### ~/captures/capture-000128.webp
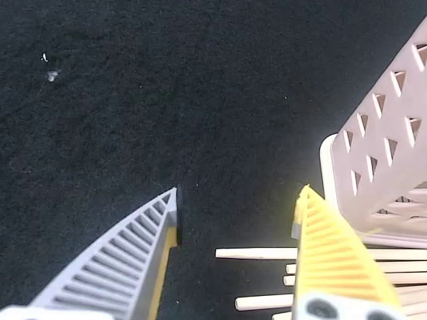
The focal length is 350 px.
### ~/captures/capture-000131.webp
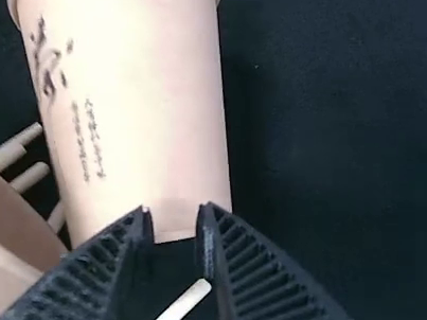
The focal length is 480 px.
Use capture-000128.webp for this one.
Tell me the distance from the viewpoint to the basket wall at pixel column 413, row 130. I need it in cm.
14.1

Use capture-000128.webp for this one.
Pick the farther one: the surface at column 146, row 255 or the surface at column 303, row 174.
surface at column 303, row 174

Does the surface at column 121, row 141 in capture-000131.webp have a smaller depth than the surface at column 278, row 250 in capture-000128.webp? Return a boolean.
true

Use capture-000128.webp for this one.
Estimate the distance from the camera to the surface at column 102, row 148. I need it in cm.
21.0

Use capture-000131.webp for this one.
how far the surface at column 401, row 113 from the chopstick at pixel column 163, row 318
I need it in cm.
13.2

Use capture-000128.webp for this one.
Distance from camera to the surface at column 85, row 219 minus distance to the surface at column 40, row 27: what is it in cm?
-6.4

